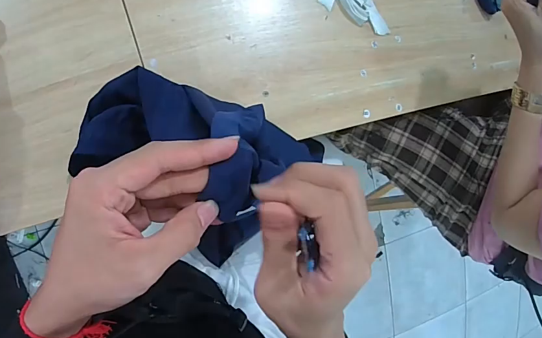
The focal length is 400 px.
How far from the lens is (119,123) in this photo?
1.463 feet

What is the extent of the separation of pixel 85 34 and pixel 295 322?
454 mm

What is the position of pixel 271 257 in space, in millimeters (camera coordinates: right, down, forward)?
(1, 55, 247)

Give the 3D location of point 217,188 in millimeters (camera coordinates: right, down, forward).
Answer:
(-34, 12, 254)

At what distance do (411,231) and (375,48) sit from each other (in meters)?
1.12

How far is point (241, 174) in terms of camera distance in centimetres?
25.7

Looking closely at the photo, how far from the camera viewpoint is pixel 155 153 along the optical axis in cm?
22.3

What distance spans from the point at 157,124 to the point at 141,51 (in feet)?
0.51

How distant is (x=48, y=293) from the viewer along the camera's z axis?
0.22 metres

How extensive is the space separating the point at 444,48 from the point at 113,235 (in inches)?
24.30

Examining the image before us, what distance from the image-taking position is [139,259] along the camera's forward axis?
22.4cm

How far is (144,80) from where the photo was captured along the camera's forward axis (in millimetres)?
415

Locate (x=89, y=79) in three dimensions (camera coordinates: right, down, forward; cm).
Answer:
(-23.4, -12.6, 48.3)

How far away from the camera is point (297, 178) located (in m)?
0.25

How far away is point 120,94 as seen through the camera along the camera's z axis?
42.7 cm

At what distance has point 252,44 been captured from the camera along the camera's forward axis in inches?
21.12
